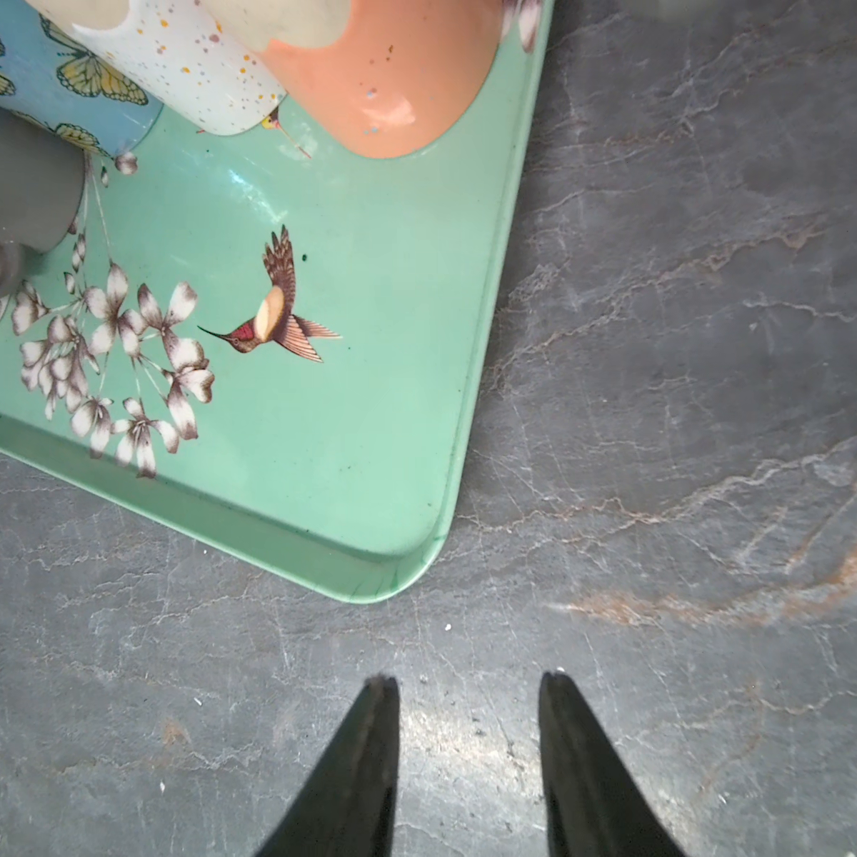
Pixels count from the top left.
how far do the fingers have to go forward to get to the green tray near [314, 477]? 12.1 centimeters.
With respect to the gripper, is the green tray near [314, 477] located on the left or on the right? Left.
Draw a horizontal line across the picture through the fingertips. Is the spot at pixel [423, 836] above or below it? Below.
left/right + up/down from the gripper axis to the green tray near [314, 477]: Left 7.2 centimeters, down 2.8 centimeters.
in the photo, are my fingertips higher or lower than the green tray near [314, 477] Lower.
